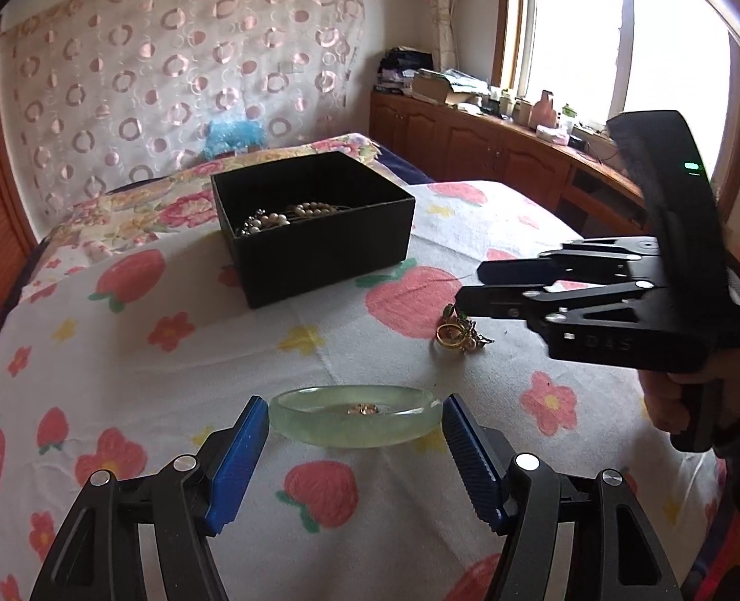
1. Is the camera more than 15 centimetres away from the black box located at <326, 258>? Answer yes or no.
Yes
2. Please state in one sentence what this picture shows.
The picture shows a gripper holding a pale green ring-shaped object, which resembles a bangle, above a fabric printed with strawberries and flowers, with an open black box of beaded items behind it and a second gripper at the right.
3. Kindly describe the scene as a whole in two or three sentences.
The scene is an indoor room with a surface covered in white fabric printed with red strawberries and flowers, on which stand an open black box containing beaded items and a small cluster of jewellery-like pieces. In the foreground, a black gripper with blue pads holds a pale green ring-shaped object, while a hand holds a second black gripper at the right. A long wooden cabinet topped with assorted items runs beneath a bright window, and a patterned curtain hangs in the background.
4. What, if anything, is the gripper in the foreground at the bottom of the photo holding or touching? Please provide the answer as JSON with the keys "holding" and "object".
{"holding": true, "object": "pale green translucent ring-shaped object resembling a bangle"}
